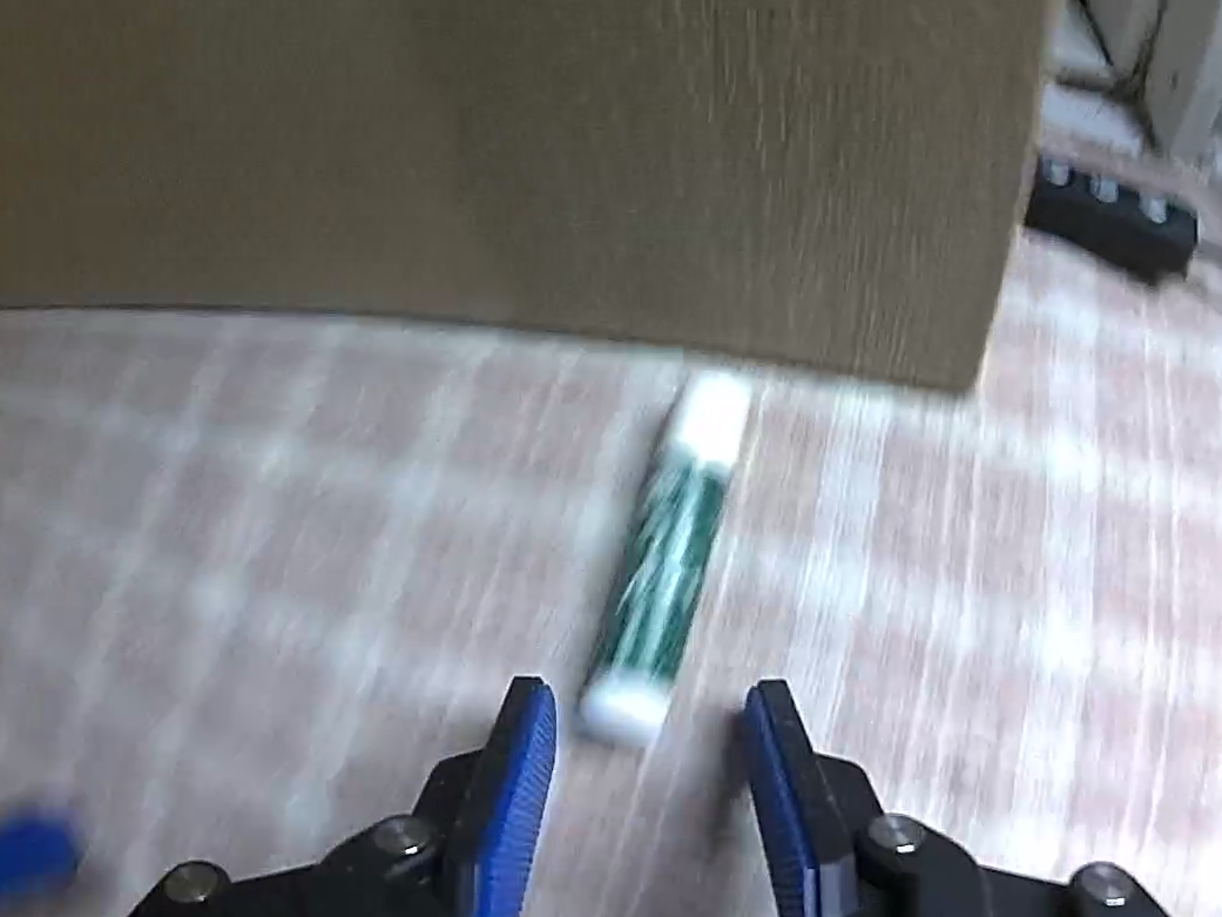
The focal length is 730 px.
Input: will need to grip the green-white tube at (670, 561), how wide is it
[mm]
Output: Best guess: 15 mm.
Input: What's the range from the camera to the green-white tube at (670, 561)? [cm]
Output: Approximately 12.5 cm.
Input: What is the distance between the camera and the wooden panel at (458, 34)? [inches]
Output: About 3.7 in.
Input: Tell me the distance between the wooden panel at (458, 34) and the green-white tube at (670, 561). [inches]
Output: The distance is about 3.8 in.
